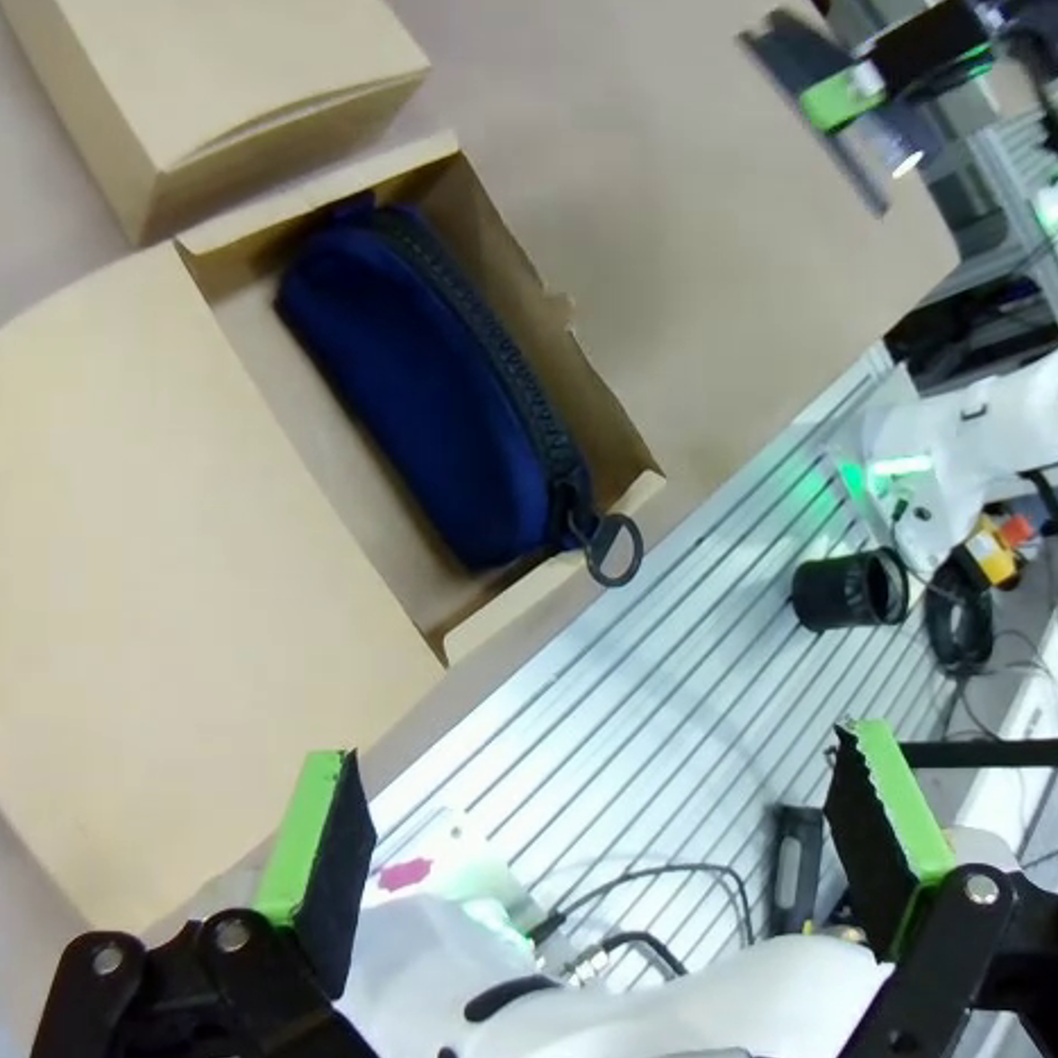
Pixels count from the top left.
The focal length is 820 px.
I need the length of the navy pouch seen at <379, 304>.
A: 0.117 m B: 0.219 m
B: 0.219 m
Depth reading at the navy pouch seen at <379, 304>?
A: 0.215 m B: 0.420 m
B: 0.420 m
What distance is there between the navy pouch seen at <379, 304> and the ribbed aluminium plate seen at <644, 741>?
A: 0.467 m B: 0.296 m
A: 0.467 m
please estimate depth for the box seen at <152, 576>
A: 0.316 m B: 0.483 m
A: 0.316 m
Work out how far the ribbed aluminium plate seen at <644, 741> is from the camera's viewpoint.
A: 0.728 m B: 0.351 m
A: 0.728 m
